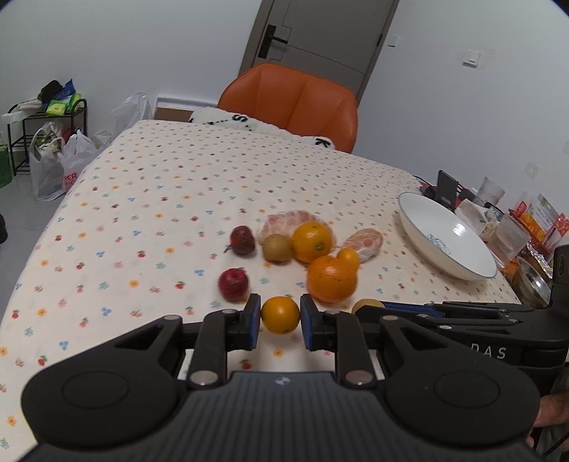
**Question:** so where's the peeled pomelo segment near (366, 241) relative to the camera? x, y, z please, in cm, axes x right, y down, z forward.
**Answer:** (9.3, 0.4, 28.6)

